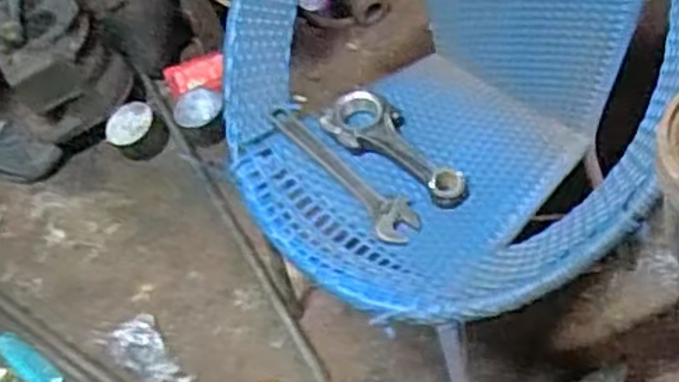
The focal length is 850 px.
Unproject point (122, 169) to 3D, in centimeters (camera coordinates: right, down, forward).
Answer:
(-49.5, -5.1, 199.8)

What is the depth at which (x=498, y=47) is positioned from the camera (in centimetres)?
127.5

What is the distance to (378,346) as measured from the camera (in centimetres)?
159.8

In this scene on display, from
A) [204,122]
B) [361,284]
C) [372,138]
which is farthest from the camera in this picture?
[204,122]

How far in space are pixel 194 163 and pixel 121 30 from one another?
1.798ft

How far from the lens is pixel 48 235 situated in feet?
6.479

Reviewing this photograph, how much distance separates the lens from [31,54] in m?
1.892

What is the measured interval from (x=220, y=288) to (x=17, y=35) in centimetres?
70.3

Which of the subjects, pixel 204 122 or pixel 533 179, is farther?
pixel 204 122

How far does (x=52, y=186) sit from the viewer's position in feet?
6.707

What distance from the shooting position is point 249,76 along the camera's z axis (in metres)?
1.346

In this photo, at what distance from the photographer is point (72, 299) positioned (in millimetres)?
1848

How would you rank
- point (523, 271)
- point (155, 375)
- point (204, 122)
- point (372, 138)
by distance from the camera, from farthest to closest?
point (204, 122) → point (155, 375) → point (372, 138) → point (523, 271)

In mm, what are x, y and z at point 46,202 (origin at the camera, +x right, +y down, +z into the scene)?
(-671, 26, 2021)

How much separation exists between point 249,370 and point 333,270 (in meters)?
0.573

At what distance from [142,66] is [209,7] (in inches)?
12.01

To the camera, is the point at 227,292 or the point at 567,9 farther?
the point at 227,292

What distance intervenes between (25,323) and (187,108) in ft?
1.869

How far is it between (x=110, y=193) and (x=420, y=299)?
1094 millimetres

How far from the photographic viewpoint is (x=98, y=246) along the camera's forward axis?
1.912 metres

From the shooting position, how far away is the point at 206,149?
1958mm

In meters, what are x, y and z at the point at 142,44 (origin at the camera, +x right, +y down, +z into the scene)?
(-0.514, -0.385, 2.259)

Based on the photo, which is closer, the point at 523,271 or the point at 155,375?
the point at 523,271
